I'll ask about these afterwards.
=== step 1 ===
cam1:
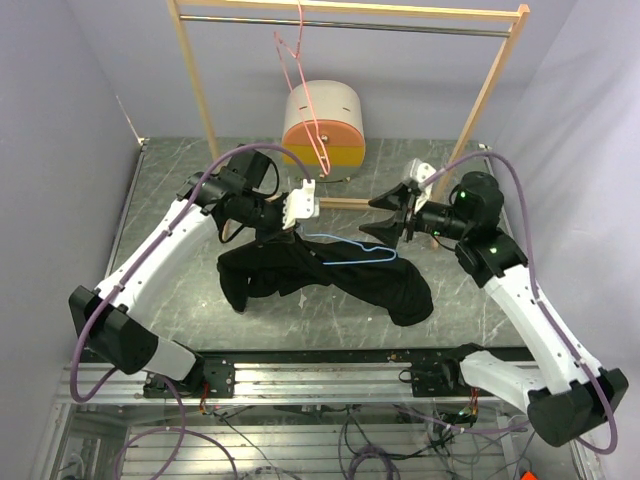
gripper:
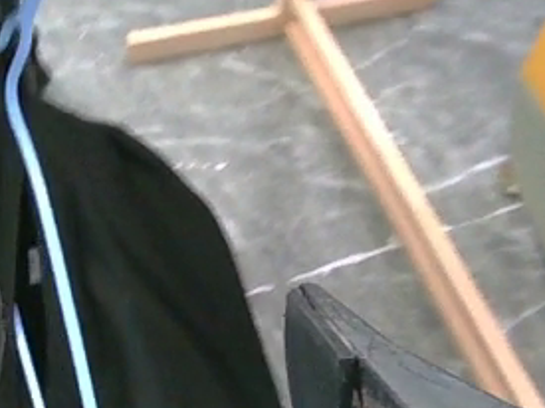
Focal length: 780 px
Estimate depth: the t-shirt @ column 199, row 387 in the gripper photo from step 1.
Approximately 17.3 inches.
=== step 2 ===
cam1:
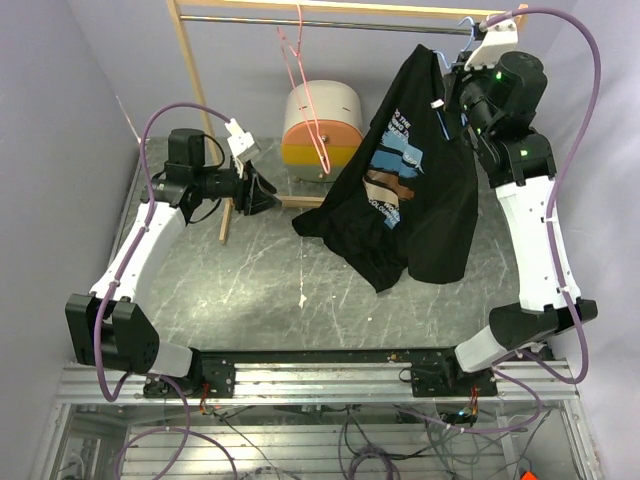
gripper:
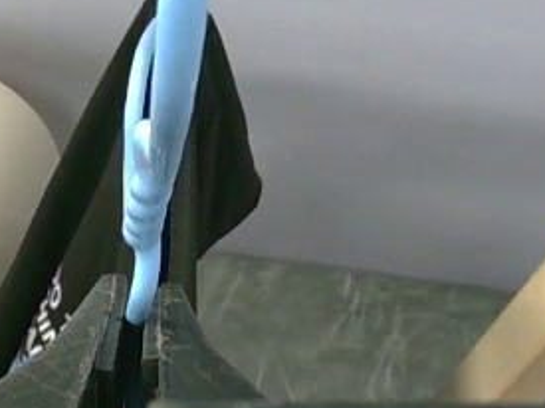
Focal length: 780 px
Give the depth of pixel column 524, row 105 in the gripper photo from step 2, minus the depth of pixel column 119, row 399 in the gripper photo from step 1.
6.0 inches.
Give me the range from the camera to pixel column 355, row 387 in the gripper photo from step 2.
Approximately 26.9 inches.
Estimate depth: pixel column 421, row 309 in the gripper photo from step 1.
Approximately 20.9 inches.
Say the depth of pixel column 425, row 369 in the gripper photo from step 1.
Approximately 4.0 inches.
